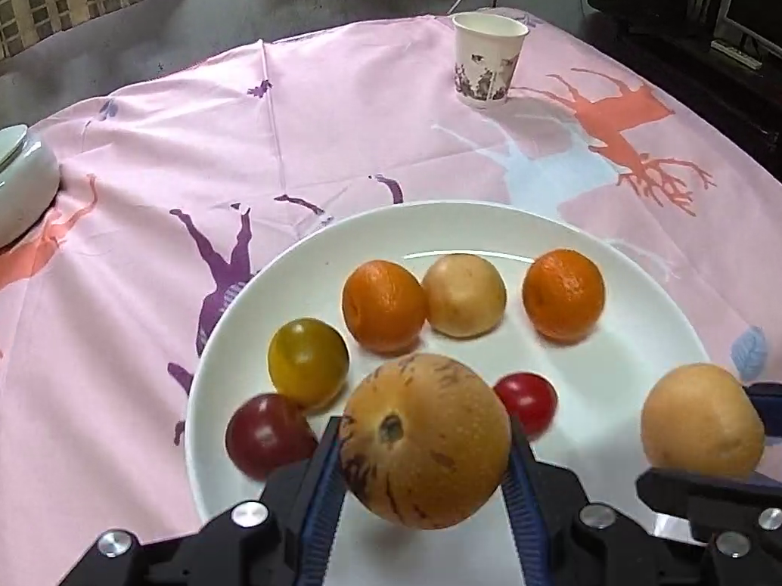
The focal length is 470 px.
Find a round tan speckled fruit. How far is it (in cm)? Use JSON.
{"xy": [426, 440], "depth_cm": 9.4}
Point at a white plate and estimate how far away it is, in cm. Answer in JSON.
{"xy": [642, 321], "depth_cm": 24.0}
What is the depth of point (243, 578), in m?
0.061
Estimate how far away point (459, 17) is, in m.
0.388
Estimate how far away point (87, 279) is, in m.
0.274
